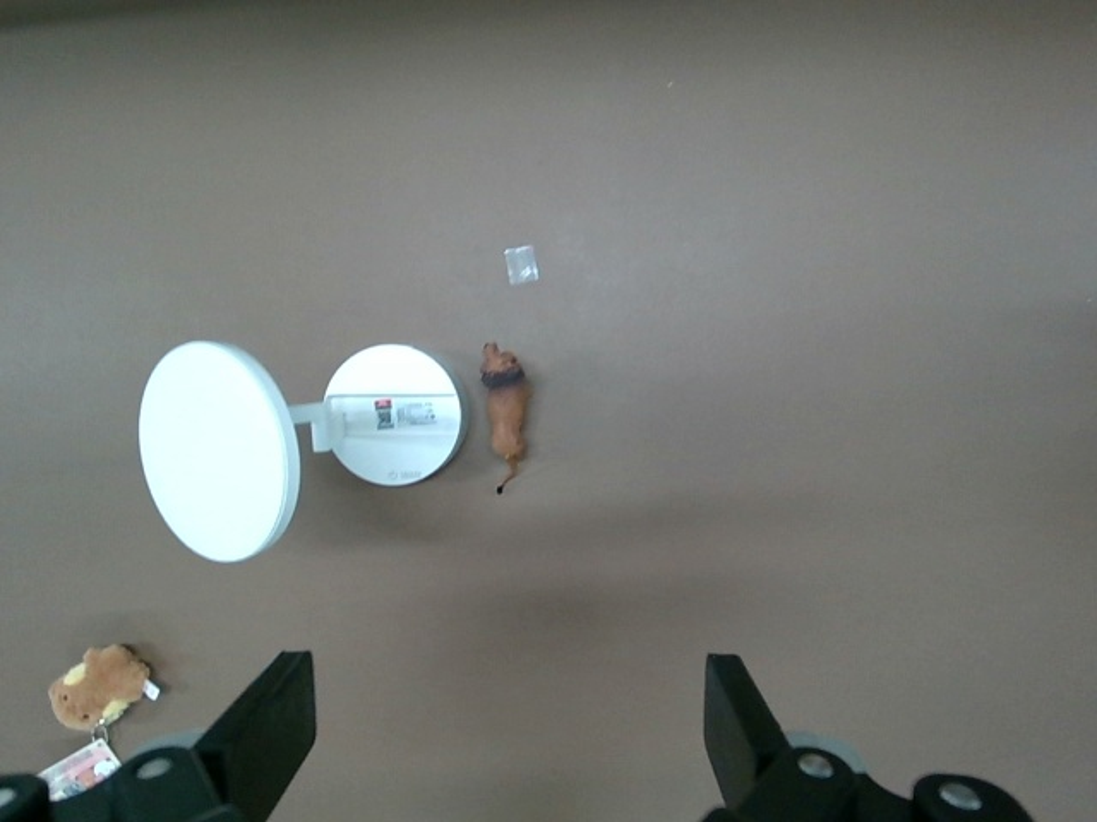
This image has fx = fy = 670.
- Am I right that the tan plush at 93,694 is wider than 9 centimeters? Return a boolean.
- false
- What's the distance from my viewpoint to the tan plush at 93,694? Reply in plain English.
- The image puts the tan plush at 93,694 at a depth of 58.0 centimeters.
